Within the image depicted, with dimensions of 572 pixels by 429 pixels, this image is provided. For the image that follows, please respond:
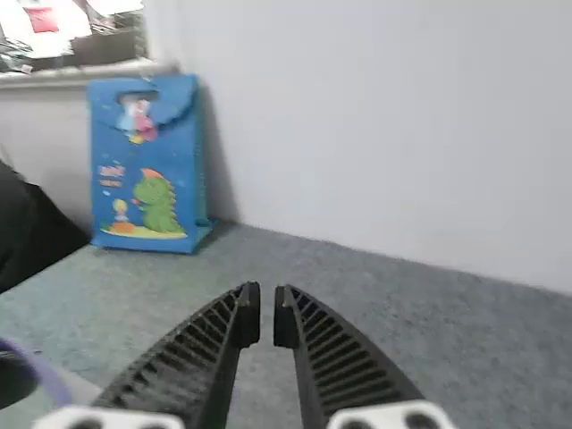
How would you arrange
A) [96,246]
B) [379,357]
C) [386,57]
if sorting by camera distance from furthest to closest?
1. [96,246]
2. [386,57]
3. [379,357]

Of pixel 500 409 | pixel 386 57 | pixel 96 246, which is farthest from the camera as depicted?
pixel 96 246

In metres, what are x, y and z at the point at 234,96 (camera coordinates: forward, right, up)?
(0.549, -0.063, 0.155)

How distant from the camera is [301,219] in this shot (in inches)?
22.89

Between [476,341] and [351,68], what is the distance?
12.12 inches

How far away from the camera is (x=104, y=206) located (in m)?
0.629

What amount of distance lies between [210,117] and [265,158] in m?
0.104

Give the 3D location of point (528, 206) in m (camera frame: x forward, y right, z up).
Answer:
(0.433, 0.263, 0.005)

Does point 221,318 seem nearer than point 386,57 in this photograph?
Yes

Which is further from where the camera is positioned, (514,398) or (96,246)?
(96,246)

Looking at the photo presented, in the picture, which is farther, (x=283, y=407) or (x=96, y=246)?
(x=96, y=246)

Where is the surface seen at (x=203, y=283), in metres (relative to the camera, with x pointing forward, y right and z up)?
(0.518, -0.099, -0.092)

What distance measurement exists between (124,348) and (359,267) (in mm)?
282

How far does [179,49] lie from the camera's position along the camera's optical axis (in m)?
0.562

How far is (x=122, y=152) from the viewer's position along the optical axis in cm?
60.1

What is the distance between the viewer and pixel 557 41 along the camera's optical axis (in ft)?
1.189

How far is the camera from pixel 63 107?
0.731 meters

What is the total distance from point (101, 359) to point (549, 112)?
522mm

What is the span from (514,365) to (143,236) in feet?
1.623

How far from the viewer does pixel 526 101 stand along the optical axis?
39.5cm

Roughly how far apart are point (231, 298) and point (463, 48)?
383 mm

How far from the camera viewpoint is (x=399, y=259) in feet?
1.588

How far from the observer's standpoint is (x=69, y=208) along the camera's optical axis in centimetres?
87.9
